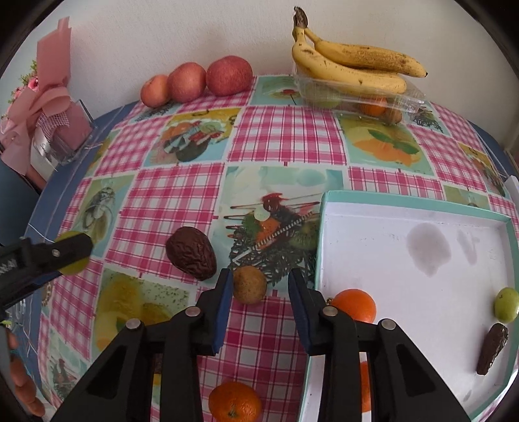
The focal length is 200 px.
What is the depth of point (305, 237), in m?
0.155
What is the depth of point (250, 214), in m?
0.170
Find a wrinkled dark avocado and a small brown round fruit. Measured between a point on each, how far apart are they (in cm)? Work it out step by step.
Wrinkled dark avocado: pixel (192, 253), depth: about 13.2 cm
Small brown round fruit: pixel (248, 284), depth: about 12.3 cm
Difference across the image: about 4.4 cm
Depth difference = 13.2 - 12.3 = 0.9 cm
Distance = sqrt(difference across the image^2 + depth difference^2) = sqrt(4.4^2 + 0.9^2) = 4.5 cm
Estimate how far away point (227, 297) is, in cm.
9.1
